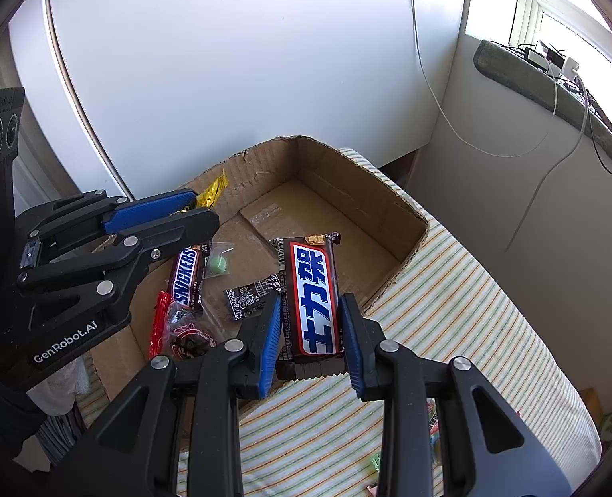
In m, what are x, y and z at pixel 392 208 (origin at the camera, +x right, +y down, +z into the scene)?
(0.069, -0.031, 0.187)

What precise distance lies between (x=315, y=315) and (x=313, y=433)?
0.365ft

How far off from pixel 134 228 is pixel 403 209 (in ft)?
0.572

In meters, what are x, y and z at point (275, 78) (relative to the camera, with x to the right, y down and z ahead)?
(-0.033, -0.180, 0.215)

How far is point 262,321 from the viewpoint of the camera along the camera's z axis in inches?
3.68

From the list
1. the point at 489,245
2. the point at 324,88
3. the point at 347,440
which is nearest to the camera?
the point at 347,440

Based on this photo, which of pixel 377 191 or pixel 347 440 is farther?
pixel 377 191

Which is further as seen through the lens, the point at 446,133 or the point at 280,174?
the point at 446,133

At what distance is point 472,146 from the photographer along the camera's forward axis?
414 millimetres

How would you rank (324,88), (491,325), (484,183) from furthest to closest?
(484,183)
(324,88)
(491,325)

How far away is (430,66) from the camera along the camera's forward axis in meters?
0.315

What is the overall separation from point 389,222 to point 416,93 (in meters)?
0.336

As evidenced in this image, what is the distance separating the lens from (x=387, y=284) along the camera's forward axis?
138 mm

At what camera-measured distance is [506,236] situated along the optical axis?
428mm

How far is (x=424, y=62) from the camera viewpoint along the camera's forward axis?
0.988 ft

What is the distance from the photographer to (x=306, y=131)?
298mm

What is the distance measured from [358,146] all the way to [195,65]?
0.299 metres

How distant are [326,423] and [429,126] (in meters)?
0.587

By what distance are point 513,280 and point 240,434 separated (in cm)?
63.8

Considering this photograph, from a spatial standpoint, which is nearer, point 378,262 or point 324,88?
point 378,262

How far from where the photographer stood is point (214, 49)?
0.154 m

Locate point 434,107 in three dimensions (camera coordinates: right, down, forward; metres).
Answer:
(0.283, -0.307, 0.420)

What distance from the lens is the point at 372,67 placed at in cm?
26.6
